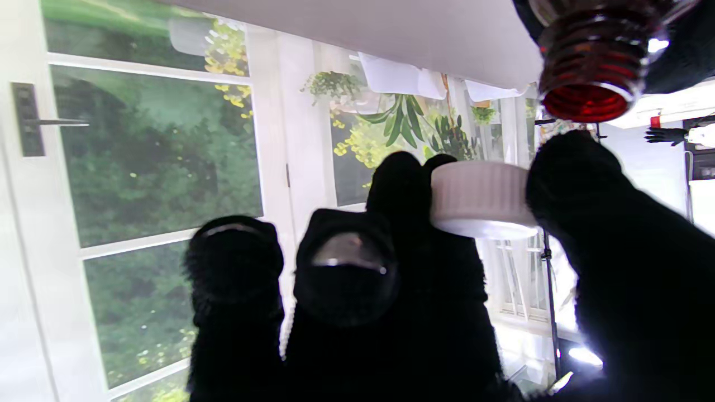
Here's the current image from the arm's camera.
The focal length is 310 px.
the spot at (x=174, y=65) depth value: 386 mm
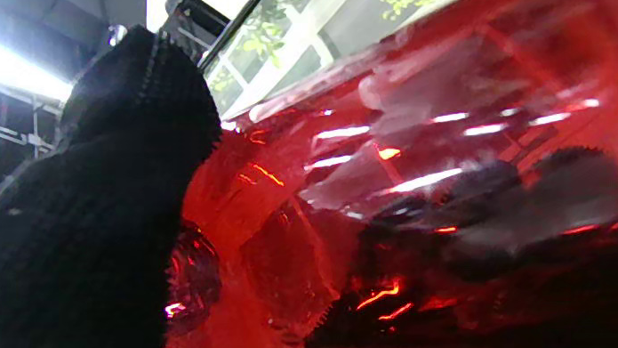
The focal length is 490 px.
the spot at (x=214, y=68) depth value: 1114 mm
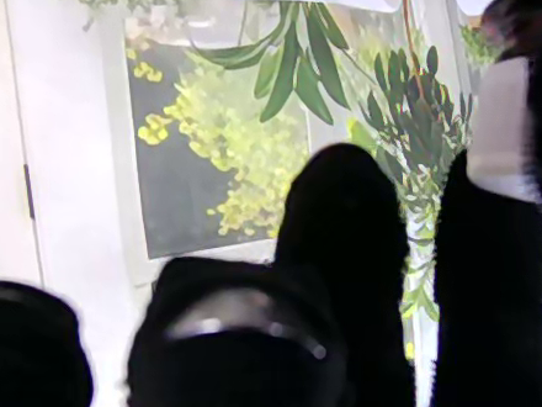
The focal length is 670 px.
the spot at (x=117, y=312) depth value: 540 mm
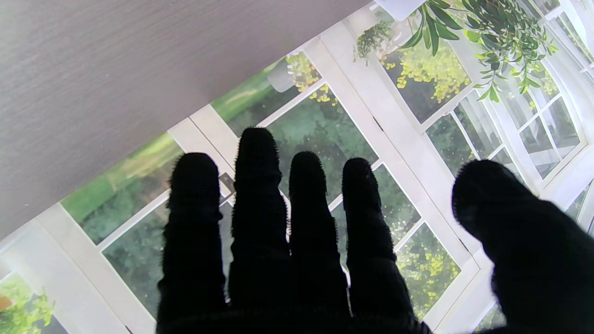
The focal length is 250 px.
the spot at (x=166, y=97) depth value: 325 mm
